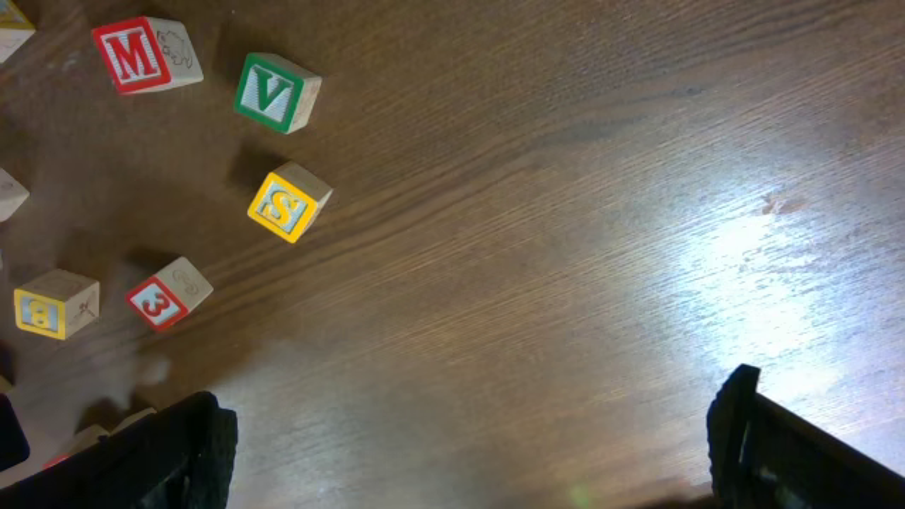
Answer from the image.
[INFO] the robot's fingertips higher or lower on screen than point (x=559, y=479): higher
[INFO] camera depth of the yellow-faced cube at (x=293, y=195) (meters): 0.248
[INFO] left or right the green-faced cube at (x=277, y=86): left
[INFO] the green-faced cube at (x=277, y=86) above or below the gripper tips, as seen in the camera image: above
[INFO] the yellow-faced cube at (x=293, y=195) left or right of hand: left
